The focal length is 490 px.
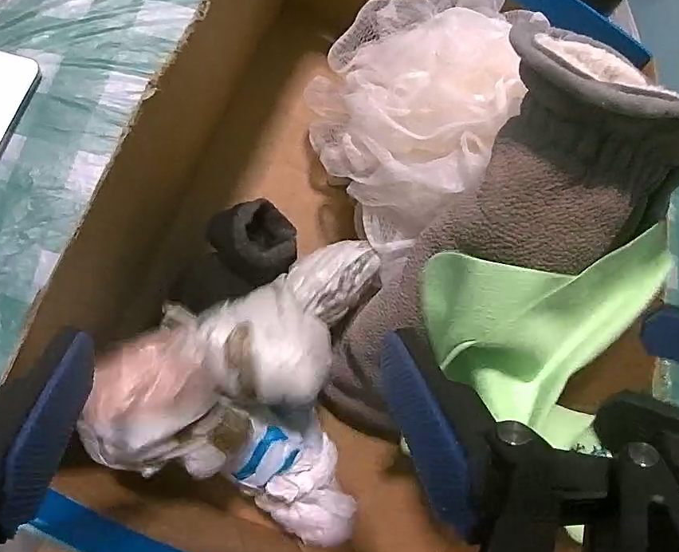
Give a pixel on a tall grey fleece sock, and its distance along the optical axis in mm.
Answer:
(581, 162), 125 mm

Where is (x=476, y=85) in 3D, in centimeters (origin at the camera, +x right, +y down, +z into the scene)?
(5.6, -7.1, 17.6)

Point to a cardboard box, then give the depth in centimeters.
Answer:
[158,146], 16.9 centimeters

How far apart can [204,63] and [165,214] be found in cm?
7.6

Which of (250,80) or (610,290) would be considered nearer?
(610,290)

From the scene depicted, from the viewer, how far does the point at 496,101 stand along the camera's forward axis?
17.3cm

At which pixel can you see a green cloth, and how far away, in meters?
[541, 313], 0.148 meters

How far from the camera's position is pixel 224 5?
6.68 inches

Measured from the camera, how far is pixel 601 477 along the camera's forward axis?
77 millimetres

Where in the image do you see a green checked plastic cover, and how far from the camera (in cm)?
[47,82], 23.6 cm

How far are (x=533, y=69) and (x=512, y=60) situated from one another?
7.8 cm

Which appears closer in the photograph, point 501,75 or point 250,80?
point 501,75

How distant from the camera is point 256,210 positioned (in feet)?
0.760

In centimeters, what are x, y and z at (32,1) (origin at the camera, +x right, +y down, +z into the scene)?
(-20.0, -18.2, 24.1)

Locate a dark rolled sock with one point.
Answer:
(250,238)

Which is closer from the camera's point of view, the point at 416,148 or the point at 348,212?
the point at 416,148

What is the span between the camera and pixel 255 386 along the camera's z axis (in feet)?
0.567

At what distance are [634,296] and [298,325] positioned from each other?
0.125 metres

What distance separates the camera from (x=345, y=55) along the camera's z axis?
21.8 centimetres

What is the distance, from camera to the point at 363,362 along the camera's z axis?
20.1 cm

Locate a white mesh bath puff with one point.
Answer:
(414, 98)

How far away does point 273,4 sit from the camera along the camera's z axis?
0.250 m

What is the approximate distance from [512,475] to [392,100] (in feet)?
0.516
